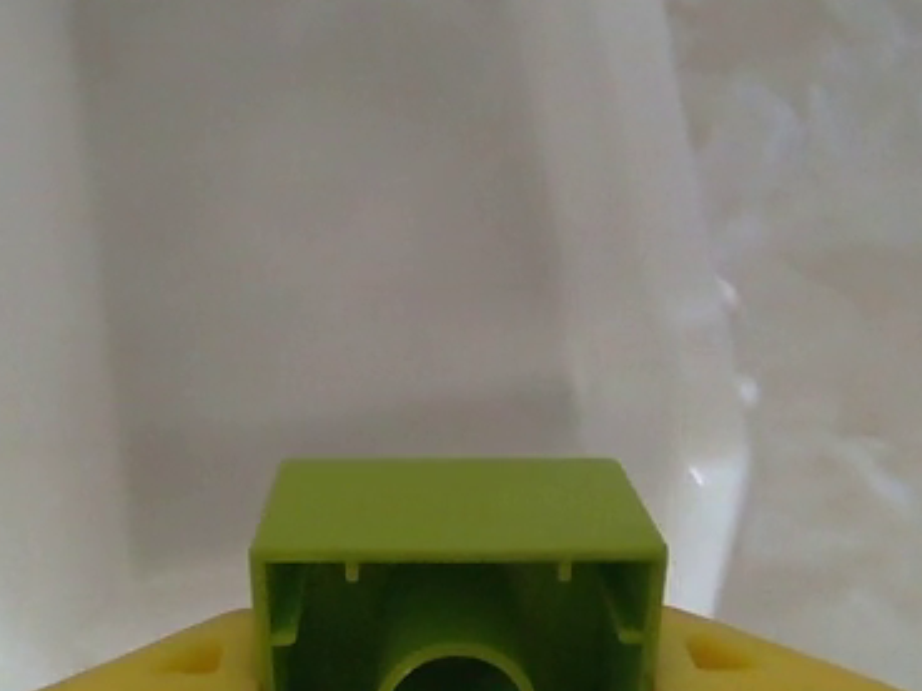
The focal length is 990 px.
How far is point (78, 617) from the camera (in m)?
0.173
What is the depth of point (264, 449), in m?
0.214
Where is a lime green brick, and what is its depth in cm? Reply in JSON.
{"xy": [457, 614], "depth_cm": 7.9}
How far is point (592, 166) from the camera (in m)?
0.162
